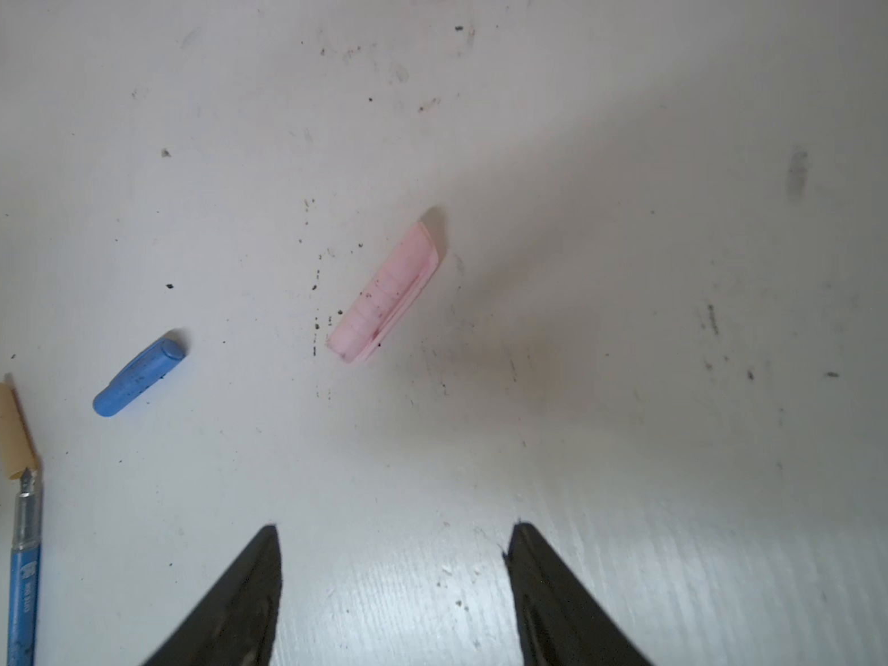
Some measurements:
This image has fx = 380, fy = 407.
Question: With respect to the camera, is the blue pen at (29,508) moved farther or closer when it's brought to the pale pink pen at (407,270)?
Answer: closer

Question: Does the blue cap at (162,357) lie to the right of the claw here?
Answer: no

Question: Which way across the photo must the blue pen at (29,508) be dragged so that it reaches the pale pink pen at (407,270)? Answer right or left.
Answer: right

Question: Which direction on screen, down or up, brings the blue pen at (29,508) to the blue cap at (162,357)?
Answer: up

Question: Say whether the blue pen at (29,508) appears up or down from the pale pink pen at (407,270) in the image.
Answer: down

